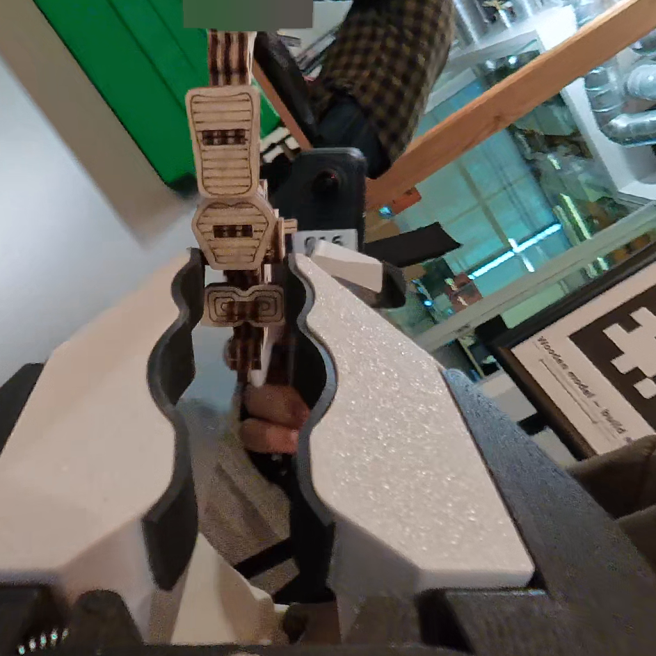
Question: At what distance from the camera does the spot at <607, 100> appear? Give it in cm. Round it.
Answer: 396 cm

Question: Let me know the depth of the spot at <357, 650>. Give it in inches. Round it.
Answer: 2 in

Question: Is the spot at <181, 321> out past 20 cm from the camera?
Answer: no

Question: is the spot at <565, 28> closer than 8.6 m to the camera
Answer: yes

